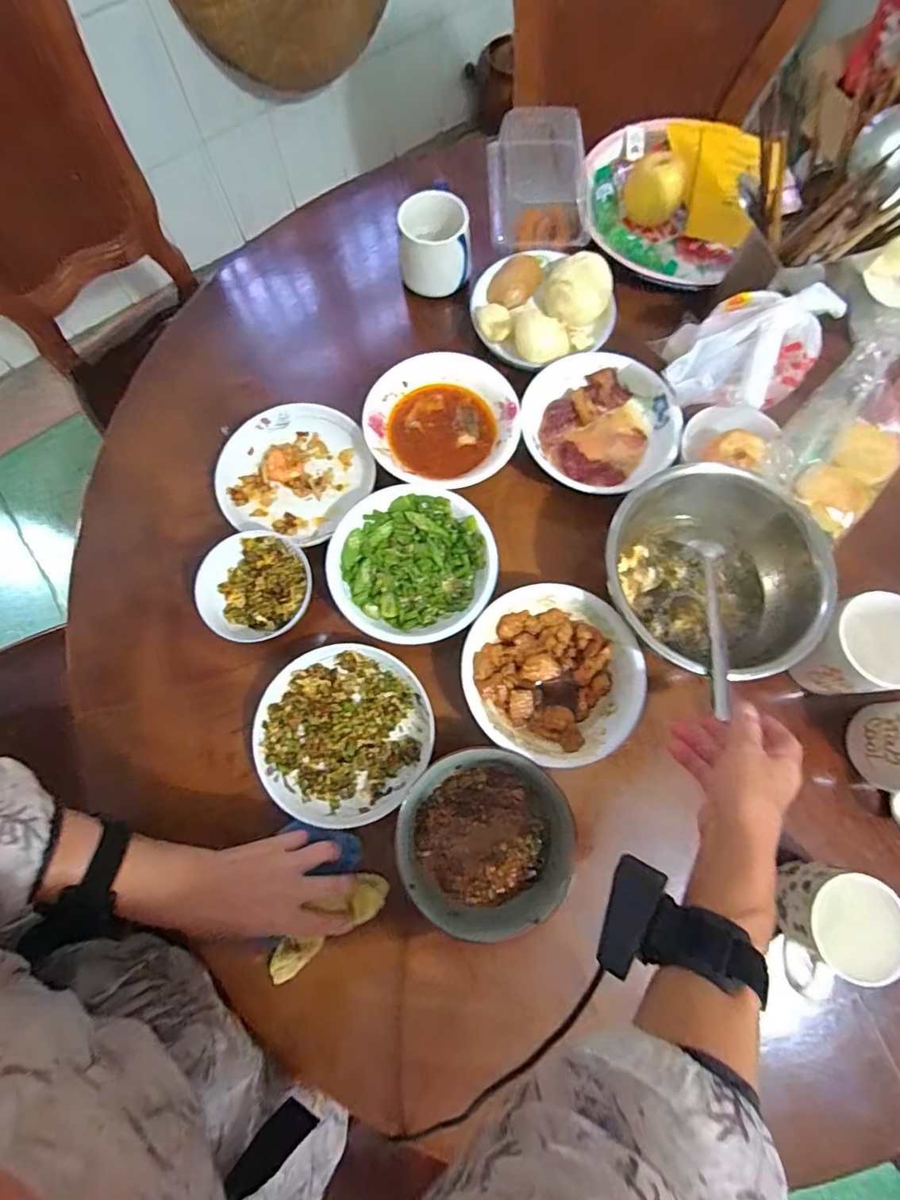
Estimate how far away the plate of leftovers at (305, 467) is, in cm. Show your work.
Edges: (213, 475), (376, 475)
Real span ≈ 19.0 cm
Span in pixels = 376 − 213 = 163 px
Focal length ≈ 520 px
Depth = focal length × real span / span in pixels = 520 × 19.0 / 163 = 60.6 cm
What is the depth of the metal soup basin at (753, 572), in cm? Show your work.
Edges: (606, 574), (837, 574)
Real span ≈ 23.6 cm
Span in pixels = 837 − 606 = 231 px
Depth = focal length × real span / span in pixels = 520 × 23.6 / 231 = 53.1 cm
